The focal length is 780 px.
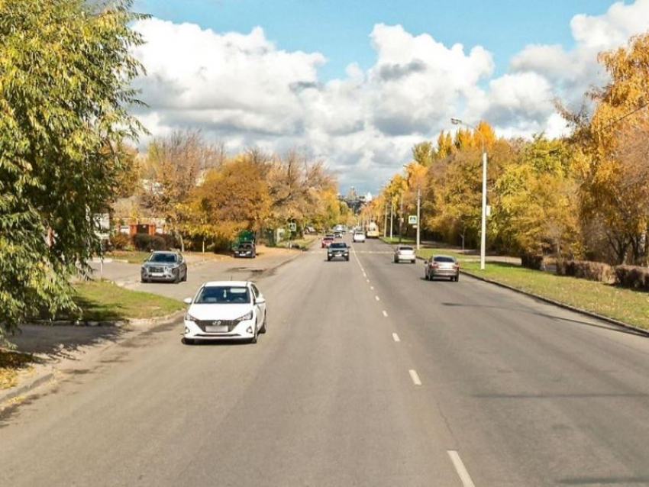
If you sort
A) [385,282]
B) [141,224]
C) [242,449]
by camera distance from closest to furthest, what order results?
1. [242,449]
2. [385,282]
3. [141,224]

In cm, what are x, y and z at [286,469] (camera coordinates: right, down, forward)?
(-37, 220, 760)

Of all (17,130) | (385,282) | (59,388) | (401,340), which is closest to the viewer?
(17,130)

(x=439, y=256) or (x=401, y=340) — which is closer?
(x=401, y=340)

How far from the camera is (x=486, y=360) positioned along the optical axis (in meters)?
15.2

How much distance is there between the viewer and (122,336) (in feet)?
64.3

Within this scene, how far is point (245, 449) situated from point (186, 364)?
6.79 m

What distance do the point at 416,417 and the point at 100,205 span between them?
24.5 feet

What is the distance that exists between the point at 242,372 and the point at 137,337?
21.5 ft

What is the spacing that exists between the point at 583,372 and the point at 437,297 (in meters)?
18.3

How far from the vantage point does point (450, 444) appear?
338 inches

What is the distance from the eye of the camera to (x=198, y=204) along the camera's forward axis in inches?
2685

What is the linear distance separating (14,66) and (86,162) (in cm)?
246

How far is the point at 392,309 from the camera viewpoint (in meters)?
26.5

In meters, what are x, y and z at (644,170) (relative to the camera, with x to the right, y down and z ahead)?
(15.85, -3.61, 38.47)

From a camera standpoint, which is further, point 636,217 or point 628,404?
point 636,217

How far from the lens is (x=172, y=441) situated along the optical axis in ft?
28.7

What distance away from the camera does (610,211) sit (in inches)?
1730

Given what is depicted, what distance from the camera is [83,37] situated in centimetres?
1208

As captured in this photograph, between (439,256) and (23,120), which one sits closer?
(23,120)

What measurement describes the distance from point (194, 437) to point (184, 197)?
63118mm

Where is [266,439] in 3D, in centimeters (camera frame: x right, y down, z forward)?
(-66, 222, 882)

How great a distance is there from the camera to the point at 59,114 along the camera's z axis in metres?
11.4
